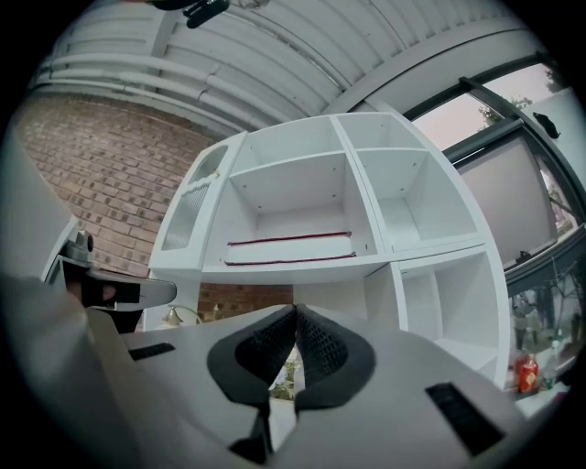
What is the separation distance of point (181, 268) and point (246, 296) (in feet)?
2.002

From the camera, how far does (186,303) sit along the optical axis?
1.620 feet

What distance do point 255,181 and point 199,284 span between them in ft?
1.855

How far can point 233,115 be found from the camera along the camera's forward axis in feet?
3.191

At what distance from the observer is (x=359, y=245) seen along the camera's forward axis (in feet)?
1.193

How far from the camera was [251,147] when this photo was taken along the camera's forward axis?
637mm

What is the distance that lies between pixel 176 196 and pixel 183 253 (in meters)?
0.364

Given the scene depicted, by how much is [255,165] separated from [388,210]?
26.77 inches

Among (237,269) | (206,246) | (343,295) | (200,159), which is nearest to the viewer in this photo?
(237,269)

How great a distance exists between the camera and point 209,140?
3.374 ft

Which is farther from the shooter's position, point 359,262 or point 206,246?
point 206,246

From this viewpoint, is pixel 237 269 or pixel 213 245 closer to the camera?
pixel 237 269

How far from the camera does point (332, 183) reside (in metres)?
0.485

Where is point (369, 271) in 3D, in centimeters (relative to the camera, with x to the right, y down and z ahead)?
(17.3, 8.7, 29.3)

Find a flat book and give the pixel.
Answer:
[288, 248]

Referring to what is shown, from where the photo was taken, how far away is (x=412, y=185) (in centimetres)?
45.2

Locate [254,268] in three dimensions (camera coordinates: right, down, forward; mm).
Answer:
(-83, 71, 273)

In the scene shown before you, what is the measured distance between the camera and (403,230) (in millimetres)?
480
